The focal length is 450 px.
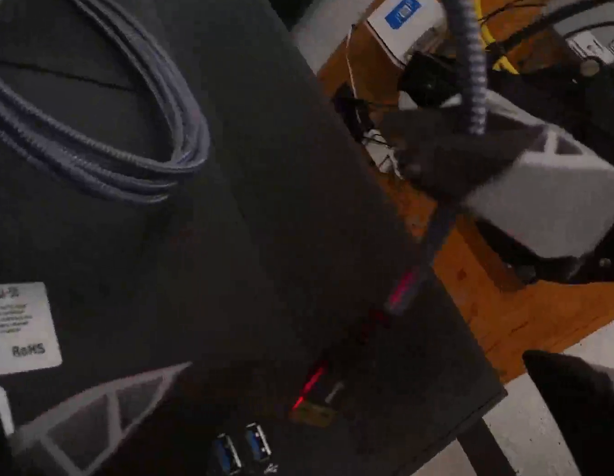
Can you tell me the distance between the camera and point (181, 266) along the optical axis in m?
0.194

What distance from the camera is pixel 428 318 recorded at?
0.935ft

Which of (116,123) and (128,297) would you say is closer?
(128,297)

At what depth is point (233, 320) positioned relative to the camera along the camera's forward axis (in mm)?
192

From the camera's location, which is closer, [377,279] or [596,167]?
[596,167]

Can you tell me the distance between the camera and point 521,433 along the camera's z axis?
1.094 m

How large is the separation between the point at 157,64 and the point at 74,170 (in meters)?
0.130

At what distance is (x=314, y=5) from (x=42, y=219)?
1.712 metres

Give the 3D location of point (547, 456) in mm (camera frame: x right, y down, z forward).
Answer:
(623, 589, 1042)

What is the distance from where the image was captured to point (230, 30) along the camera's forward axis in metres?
0.362

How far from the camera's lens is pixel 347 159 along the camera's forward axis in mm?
353

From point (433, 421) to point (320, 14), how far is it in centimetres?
167.4

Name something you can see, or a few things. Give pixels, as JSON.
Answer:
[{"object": "dark plug", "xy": [403, 295]}]

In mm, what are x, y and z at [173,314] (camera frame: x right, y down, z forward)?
(-52, 29, 177)

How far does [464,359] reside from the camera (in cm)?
27.9

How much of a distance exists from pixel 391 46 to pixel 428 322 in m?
1.152

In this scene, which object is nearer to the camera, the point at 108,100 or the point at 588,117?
the point at 588,117

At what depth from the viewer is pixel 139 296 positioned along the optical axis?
174 mm
